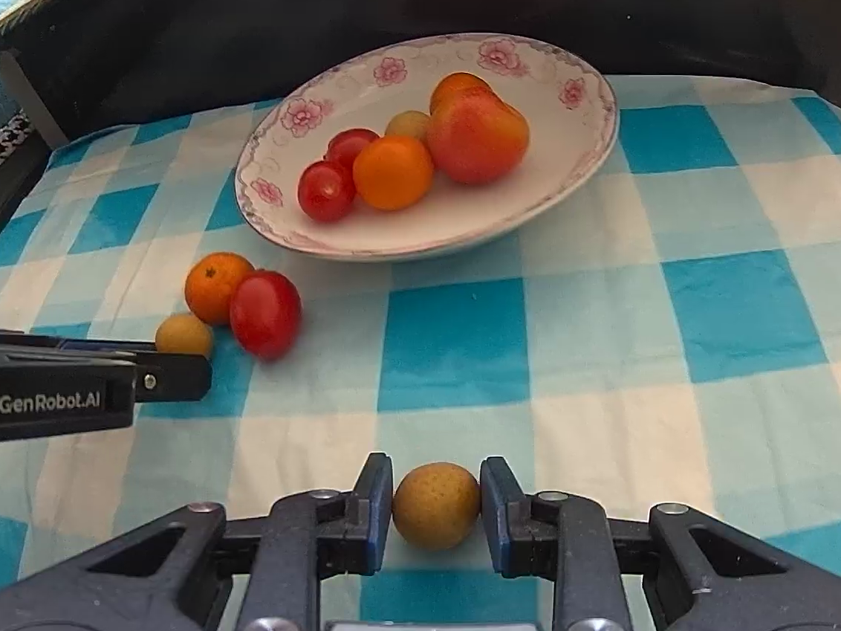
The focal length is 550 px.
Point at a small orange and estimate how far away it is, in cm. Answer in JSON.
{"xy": [214, 278], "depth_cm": 22.5}
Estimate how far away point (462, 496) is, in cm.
13.5
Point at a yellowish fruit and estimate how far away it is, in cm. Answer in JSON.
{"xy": [437, 499], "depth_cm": 13.3}
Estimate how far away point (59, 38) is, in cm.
30.6
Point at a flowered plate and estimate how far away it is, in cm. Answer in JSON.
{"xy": [565, 100], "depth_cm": 25.5}
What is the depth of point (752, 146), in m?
0.233
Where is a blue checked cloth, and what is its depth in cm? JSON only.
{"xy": [734, 328], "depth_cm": 18.2}
